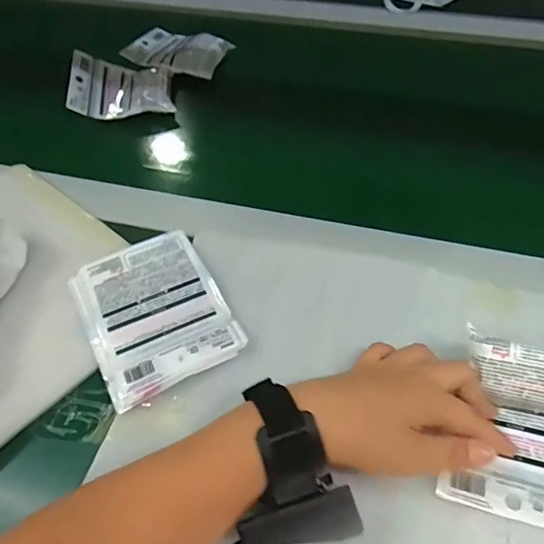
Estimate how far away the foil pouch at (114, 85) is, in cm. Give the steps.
Opposite edges: (68, 83), (176, 109)
Real span ~ 14.0 cm
Span in pixels = sqrt((176 - 68)**2 + (109 - 83)**2) = 111 px
Focal length ~ 490 px
Depth = focal length * real span / span in pixels = 490 * 14.0 / 111 = 61.8 cm
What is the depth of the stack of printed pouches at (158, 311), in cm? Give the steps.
Opposite edges: (92, 351), (218, 287)
Real span ~ 11.9 cm
Span in pixels = sqrt((218 - 92)**2 + (351 - 287)**2) = 141 px
Depth = focal length * real span / span in pixels = 490 * 11.9 / 141 = 41.4 cm
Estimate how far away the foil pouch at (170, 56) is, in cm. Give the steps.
Opposite edges: (120, 53), (234, 45)
Real span ~ 16.2 cm
Span in pixels = sqrt((234 - 120)**2 + (53 - 45)**2) = 114 px
Depth = focal length * real span / span in pixels = 490 * 16.2 / 114 = 69.6 cm
